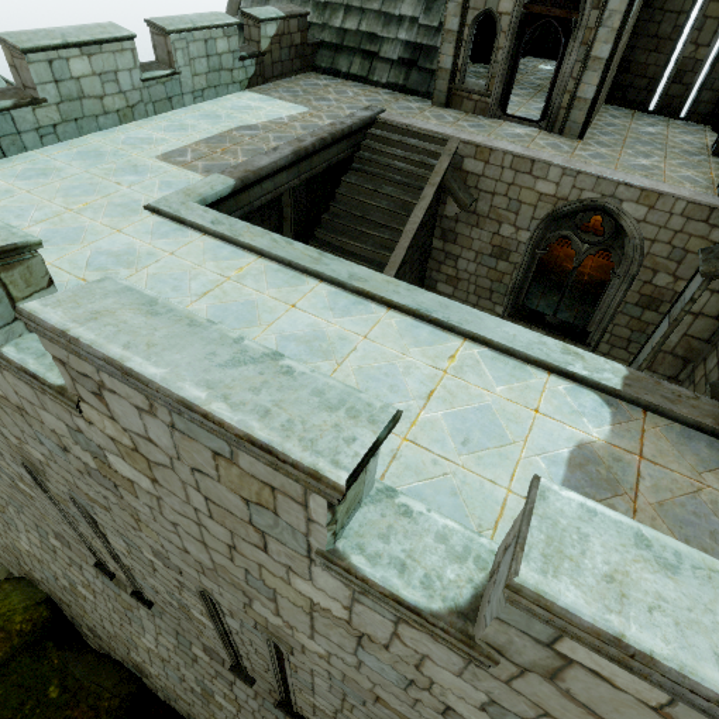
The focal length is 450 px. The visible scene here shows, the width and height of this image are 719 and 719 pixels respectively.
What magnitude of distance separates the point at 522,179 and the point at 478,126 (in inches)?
88.3

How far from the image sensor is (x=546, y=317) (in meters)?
13.1

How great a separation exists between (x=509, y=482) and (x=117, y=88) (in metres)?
10.8

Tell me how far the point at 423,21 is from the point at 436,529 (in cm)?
1506

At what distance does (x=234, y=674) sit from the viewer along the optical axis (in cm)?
792

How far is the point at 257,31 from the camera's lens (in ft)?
39.5

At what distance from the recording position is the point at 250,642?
6.04 metres

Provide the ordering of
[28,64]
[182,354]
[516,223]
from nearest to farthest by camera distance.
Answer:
1. [182,354]
2. [28,64]
3. [516,223]

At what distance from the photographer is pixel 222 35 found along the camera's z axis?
11.0 meters

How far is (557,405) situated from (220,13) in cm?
1273

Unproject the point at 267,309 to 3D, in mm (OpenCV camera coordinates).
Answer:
(-1162, -656, 5768)

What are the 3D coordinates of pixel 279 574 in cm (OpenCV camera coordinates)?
(-59, 160, 356)

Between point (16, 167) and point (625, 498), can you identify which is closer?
point (625, 498)

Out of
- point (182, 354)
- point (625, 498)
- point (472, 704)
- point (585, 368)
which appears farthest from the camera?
point (585, 368)

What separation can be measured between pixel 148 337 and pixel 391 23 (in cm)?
1479

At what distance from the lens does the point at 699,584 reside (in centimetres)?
202

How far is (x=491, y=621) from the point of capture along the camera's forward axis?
7.44 feet

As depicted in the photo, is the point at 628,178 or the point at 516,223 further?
the point at 516,223

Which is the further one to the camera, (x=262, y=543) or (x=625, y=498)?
(x=625, y=498)

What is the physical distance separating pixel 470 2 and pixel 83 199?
10.4 metres

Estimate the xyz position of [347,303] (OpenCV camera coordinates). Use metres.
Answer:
(-0.15, -0.76, 5.94)

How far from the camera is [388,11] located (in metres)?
13.2

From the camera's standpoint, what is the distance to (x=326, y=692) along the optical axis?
5.48 meters
